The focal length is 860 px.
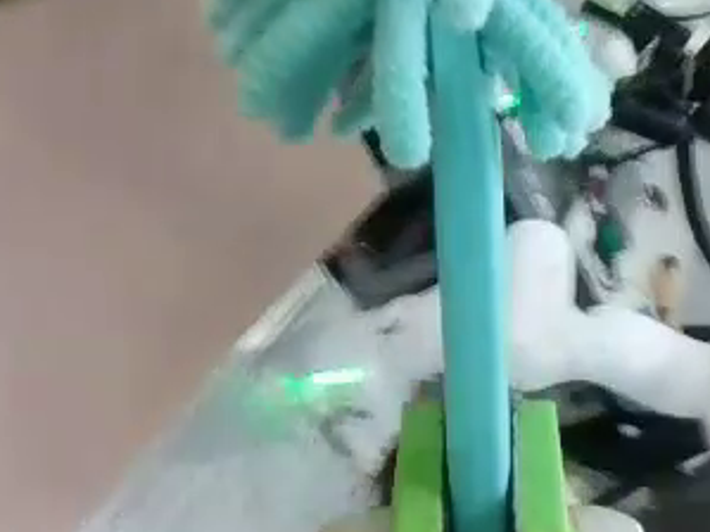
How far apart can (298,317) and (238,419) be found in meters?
0.209

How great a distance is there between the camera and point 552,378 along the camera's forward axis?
102.5 centimetres

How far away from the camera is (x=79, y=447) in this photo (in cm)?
74.1

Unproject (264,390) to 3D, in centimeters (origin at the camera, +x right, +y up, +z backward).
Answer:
(-12.4, -16.8, -116.0)

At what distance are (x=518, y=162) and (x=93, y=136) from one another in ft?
4.777

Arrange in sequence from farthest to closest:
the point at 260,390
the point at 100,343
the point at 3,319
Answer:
the point at 260,390
the point at 100,343
the point at 3,319

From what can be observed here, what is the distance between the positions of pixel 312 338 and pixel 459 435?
111.2 cm

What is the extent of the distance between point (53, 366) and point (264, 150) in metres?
0.446

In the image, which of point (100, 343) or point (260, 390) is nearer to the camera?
point (100, 343)

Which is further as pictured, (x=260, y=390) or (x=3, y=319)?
(x=260, y=390)

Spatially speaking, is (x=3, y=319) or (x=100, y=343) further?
(x=100, y=343)

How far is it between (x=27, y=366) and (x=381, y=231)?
1.882m

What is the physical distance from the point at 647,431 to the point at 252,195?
1944mm

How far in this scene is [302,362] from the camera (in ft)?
3.978

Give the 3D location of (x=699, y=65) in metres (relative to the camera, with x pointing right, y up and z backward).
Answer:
(0.276, 0.162, -0.644)

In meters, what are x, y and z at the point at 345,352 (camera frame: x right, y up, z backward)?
(-0.014, -0.119, -1.185)

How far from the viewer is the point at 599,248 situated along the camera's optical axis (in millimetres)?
2209

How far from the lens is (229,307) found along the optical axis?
0.952m

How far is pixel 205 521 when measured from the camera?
1.005 m

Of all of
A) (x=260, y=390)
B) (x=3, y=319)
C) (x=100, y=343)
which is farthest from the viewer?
(x=260, y=390)

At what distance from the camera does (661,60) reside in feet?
2.165

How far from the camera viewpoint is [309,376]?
1.202 m

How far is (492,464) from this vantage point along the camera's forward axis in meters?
0.123
